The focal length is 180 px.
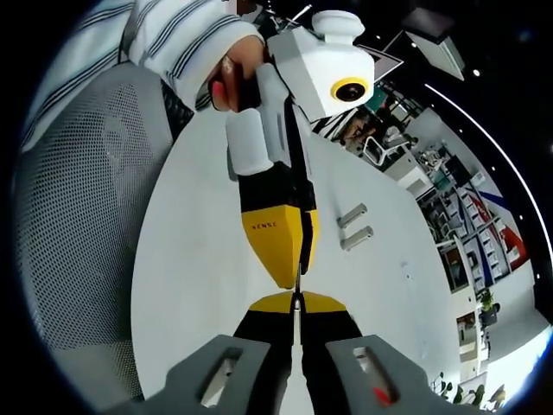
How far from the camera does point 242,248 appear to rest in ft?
0.742

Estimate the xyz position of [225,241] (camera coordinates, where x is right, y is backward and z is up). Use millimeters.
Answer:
(-78, -219, -37)

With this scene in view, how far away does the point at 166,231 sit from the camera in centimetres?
18.2

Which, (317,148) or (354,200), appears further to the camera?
(317,148)

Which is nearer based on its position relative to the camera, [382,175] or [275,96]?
[275,96]

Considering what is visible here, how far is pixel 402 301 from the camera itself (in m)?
0.343

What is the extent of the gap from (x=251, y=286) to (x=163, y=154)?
24.1cm

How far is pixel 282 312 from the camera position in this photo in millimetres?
82

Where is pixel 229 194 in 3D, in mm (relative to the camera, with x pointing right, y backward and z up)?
(-87, -260, 25)

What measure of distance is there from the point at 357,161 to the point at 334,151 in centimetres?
12.8

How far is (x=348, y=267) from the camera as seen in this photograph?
308 millimetres

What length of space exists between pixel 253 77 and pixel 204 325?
220 mm

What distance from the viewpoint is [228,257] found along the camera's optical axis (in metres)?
0.210

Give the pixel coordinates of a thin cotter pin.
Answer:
(296, 291)

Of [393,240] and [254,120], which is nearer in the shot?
[254,120]

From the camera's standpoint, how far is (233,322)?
168mm

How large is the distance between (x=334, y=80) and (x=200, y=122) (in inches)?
12.56

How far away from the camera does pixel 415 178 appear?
281.8 cm
